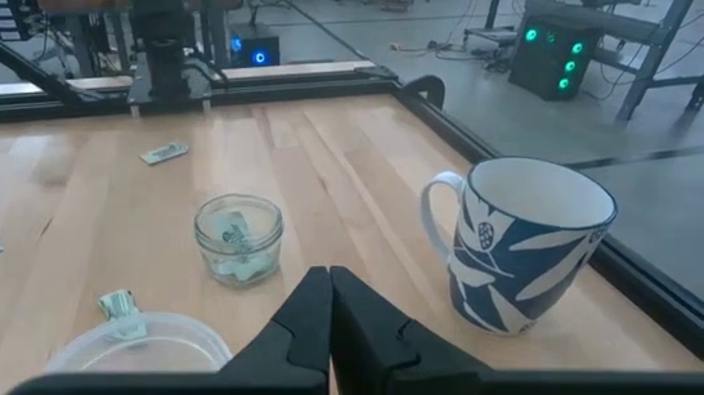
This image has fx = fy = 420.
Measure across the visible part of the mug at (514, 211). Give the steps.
Real size ≈ 11.7 cm
Edge pixels: (452, 296), (551, 163)
Apparent size = √((551 − 452)² + (296 − 163)²) = 166 px
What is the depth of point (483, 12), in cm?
423.7
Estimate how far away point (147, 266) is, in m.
0.367
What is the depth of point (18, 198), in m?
0.454
